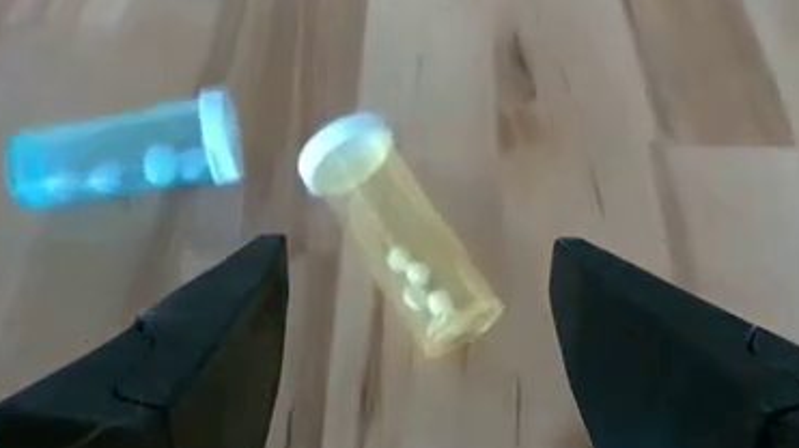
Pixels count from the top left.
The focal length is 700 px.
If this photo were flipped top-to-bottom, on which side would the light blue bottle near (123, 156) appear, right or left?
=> left
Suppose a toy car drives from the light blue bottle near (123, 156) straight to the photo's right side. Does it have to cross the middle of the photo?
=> yes
